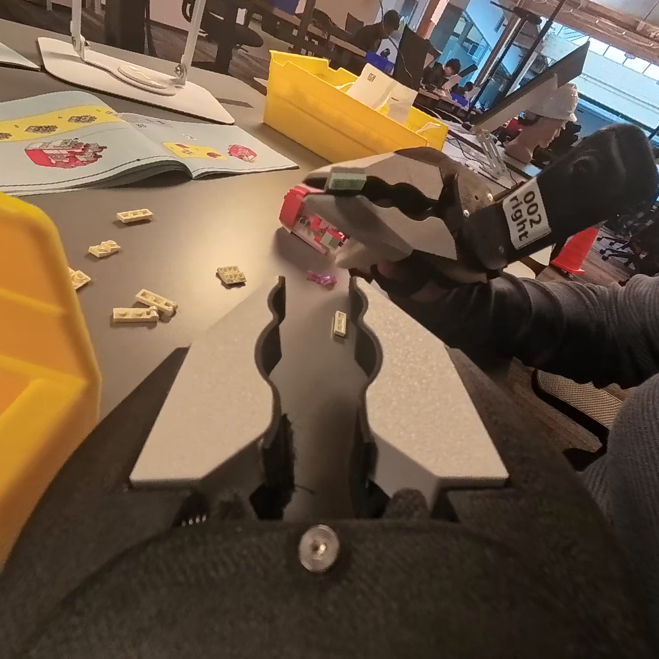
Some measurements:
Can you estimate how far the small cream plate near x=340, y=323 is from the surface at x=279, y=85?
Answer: approximately 47.2 centimetres
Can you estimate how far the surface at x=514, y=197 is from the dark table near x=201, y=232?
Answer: approximately 23.7 centimetres
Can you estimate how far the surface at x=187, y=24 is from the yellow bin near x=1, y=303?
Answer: approximately 537.7 centimetres
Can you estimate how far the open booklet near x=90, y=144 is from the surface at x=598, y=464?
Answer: approximately 47.8 centimetres
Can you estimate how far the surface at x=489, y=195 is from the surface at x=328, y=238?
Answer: approximately 13.6 centimetres
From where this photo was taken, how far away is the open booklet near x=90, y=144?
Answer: approximately 27.8 centimetres
